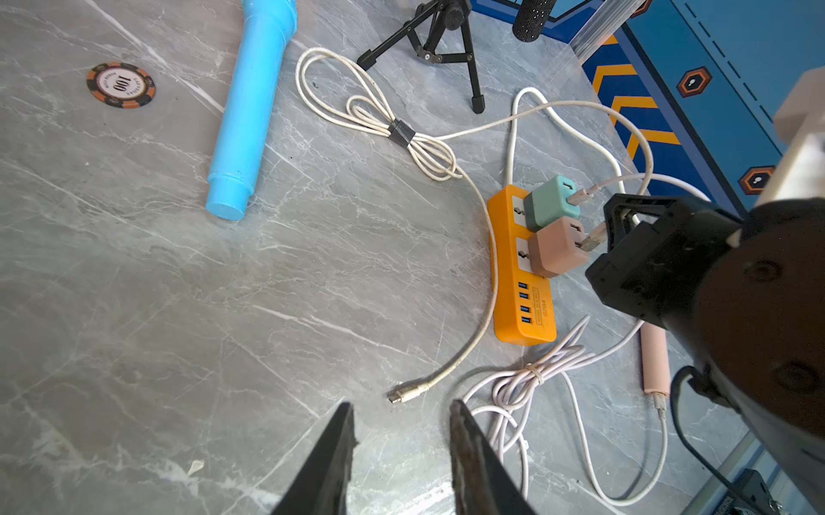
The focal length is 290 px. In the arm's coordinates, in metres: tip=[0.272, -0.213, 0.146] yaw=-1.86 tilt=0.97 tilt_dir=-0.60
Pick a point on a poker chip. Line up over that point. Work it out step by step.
Poker chip: pixel (118, 83)
Going straight down, the gripper lands at: (325, 405)
Gap right in the image ≈ -0.183 m
Gap up in the image ≈ 0.211 m
Image right, in the arm's axes = (cos(yaw), sin(yaw)) = (cos(-1.86), sin(-1.86)) = (-0.285, -0.958)
Image up, in the arm's axes = (-sin(yaw), cos(yaw)) = (0.958, -0.285)
Move = gap right · image right + gap up · image up = -0.183 · (-0.285, -0.958) + 0.211 · (0.958, -0.285) = (0.254, 0.115) m
Goal = tip + move = (0.272, -0.213) + (0.254, 0.115) = (0.526, -0.098) m
Length of the move = √(0.254² + 0.115²) = 0.279 m
Already lined up (within 0.02 m)? 0.279 ≥ 0.02, so no
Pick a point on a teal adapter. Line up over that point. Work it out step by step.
Teal adapter: pixel (548, 206)
Going straight down, the gripper lands at: (325, 405)
Gap right in the image ≈ 0.188 m
Gap up in the image ≈ 0.167 m
Image right, in the arm's axes = (cos(yaw), sin(yaw)) = (cos(-1.86), sin(-1.86)) = (-0.285, -0.958)
Image up, in the arm's axes = (-sin(yaw), cos(yaw)) = (0.958, -0.285)
Move = gap right · image right + gap up · image up = 0.188 · (-0.285, -0.958) + 0.167 · (0.958, -0.285) = (0.106, -0.228) m
Goal = tip + move = (0.272, -0.213) + (0.106, -0.228) = (0.378, -0.441) m
Length of the move = √(0.106² + (-0.228)²) = 0.251 m
Already lined up (within 0.02 m)? 0.251 ≥ 0.02, so no
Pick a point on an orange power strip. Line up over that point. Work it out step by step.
Orange power strip: pixel (525, 317)
Going straight down, the gripper lands at: (325, 405)
Gap right in the image ≈ 0.171 m
Gap up in the image ≈ 0.068 m
Image right, in the arm's axes = (cos(yaw), sin(yaw)) = (cos(-1.86), sin(-1.86)) = (-0.285, -0.958)
Image up, in the arm's axes = (-sin(yaw), cos(yaw)) = (0.958, -0.285)
Move = gap right · image right + gap up · image up = 0.171 · (-0.285, -0.958) + 0.068 · (0.958, -0.285) = (0.016, -0.183) m
Goal = tip + move = (0.272, -0.213) + (0.016, -0.183) = (0.288, -0.396) m
Length of the move = √(0.016² + (-0.183)²) = 0.184 m
Already lined up (within 0.02 m)? 0.184 ≥ 0.02, so no
